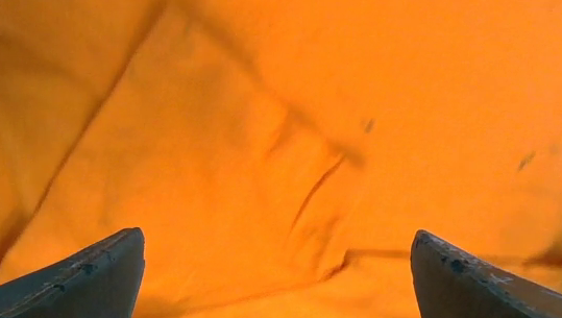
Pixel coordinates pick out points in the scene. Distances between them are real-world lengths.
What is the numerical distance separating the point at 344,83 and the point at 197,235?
116 mm

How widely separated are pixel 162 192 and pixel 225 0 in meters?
0.10

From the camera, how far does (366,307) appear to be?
1.028ft

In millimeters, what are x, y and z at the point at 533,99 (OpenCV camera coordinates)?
(179, -42, 319)

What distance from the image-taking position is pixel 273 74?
0.761 ft

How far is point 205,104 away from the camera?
22.2 centimetres

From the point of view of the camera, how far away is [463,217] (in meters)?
0.33

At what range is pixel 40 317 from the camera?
0.278 ft

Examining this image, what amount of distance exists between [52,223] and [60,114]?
0.172ft

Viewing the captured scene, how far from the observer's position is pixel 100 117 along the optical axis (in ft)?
0.67

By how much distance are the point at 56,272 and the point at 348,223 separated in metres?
0.21

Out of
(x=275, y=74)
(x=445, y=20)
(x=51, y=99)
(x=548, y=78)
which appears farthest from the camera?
(x=548, y=78)

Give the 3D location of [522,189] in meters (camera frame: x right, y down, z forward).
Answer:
(0.188, 0.024, 0.346)

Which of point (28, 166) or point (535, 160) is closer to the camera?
point (28, 166)

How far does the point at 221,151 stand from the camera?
9.16 inches

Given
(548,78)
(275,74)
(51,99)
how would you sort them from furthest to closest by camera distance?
1. (548,78)
2. (275,74)
3. (51,99)

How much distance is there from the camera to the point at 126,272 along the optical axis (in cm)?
13.2

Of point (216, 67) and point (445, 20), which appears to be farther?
point (445, 20)

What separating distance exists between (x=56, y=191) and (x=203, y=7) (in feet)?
0.36

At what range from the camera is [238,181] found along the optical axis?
0.24 meters

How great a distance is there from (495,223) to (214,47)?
0.26 m

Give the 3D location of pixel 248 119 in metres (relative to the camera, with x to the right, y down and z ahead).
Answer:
(-0.017, -0.020, 0.233)

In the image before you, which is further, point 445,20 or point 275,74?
point 445,20
